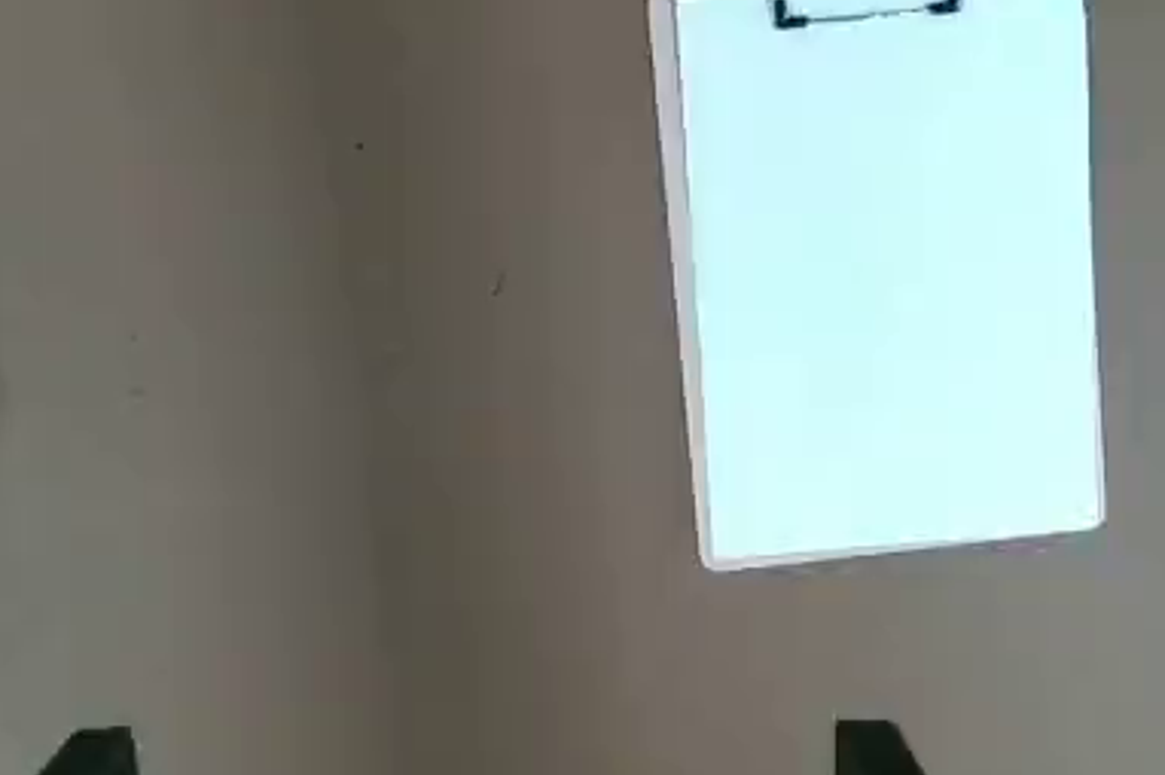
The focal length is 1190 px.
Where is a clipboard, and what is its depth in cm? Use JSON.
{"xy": [873, 120], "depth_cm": 60.3}
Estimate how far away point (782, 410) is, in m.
0.622
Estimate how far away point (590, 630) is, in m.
0.634
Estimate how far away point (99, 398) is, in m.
0.615
